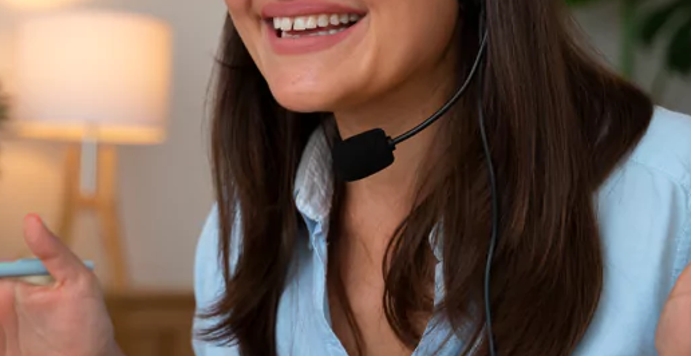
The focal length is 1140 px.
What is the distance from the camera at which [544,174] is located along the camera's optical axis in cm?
101

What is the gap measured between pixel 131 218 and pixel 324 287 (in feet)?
7.42

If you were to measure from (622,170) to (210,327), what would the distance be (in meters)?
0.44

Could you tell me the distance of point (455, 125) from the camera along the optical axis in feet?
3.70

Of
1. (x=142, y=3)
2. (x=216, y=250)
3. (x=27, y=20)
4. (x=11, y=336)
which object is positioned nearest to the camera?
(x=11, y=336)

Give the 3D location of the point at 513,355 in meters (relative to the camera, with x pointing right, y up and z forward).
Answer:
(0.14, -0.15, 0.96)

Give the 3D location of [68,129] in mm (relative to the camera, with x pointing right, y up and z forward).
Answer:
(-683, 121, 2771)

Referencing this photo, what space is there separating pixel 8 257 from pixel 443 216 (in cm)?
218

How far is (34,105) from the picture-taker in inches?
106

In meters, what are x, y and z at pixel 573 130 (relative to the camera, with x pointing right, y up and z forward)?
(0.20, 0.04, 1.04)

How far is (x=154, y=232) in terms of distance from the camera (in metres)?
3.31

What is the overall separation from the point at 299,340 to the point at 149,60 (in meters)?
1.80

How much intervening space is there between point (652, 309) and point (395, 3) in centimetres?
36

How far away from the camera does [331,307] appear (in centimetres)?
113

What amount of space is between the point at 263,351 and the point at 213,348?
0.31 ft

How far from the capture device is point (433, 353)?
990 millimetres

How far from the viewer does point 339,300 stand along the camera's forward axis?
114 centimetres

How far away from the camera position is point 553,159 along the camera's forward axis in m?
1.01

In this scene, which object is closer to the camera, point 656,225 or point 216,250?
point 656,225

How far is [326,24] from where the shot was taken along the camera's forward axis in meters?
1.09

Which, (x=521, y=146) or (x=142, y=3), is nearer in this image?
(x=521, y=146)

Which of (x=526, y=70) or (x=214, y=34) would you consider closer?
(x=526, y=70)

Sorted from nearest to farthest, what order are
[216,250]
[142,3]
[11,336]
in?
[11,336], [216,250], [142,3]
